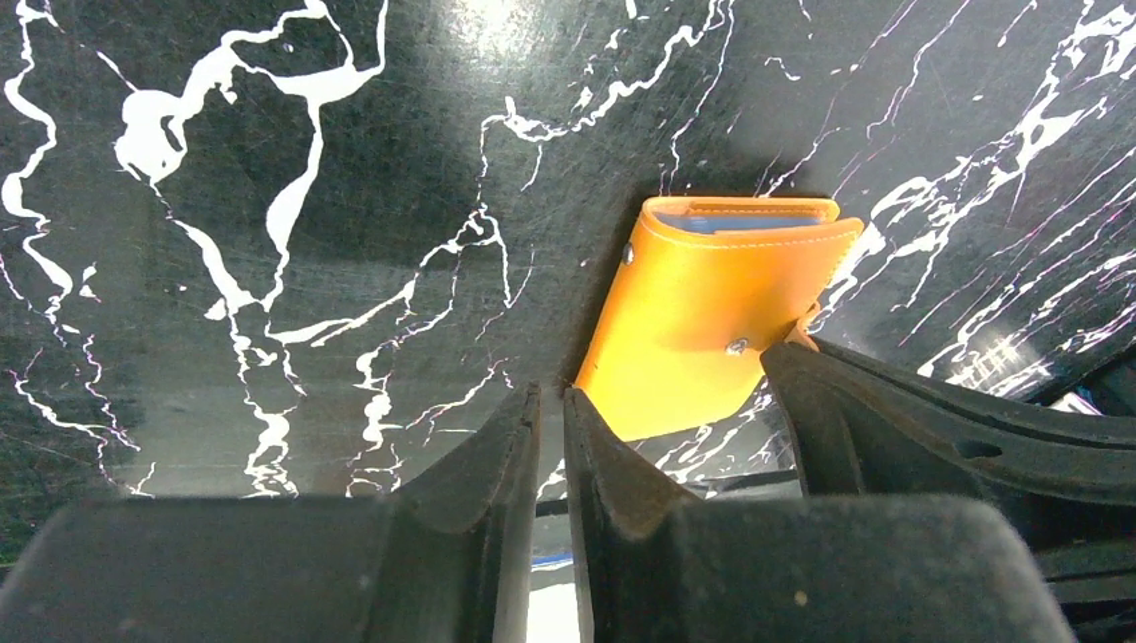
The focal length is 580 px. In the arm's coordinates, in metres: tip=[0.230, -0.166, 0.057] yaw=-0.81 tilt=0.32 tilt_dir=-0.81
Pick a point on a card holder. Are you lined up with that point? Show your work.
Card holder: pixel (732, 260)
Going straight down, the gripper lands at: (508, 289)
Gap right in the picture ≈ 0.062 m
Gap up in the picture ≈ 0.011 m
Picture right, in the arm's axes = (cos(yaw), sin(yaw)) = (cos(-0.81), sin(-0.81)) = (0.689, -0.724)
Picture up, in the arm's axes = (-sin(yaw), cos(yaw)) = (0.724, 0.689)
Move = gap right × picture right + gap up × picture up = 0.062 × (0.689, -0.724) + 0.011 × (0.724, 0.689) = (0.051, -0.037) m
New position = tip + move = (0.230, -0.166) + (0.051, -0.037) = (0.281, -0.203) m
Length of the move = √(0.051² + (-0.037)²) = 0.063 m
Lined up (within 0.02 m)? 0.063 ≥ 0.02, so no
